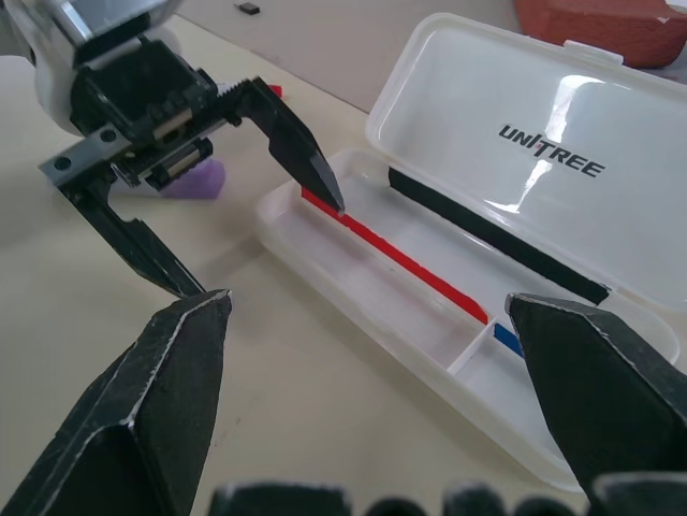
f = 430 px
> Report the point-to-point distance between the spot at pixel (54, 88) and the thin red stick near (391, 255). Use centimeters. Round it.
16 centimetres
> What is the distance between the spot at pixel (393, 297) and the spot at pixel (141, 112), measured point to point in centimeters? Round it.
13 centimetres
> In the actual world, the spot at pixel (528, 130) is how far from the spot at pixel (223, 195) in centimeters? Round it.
17 centimetres
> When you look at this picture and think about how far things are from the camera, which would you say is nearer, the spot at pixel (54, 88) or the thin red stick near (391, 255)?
The spot at pixel (54, 88)
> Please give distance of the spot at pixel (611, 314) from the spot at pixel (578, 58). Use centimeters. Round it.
18 centimetres
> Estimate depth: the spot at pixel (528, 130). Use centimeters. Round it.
21 centimetres
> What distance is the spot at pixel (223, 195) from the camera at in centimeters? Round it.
26 centimetres
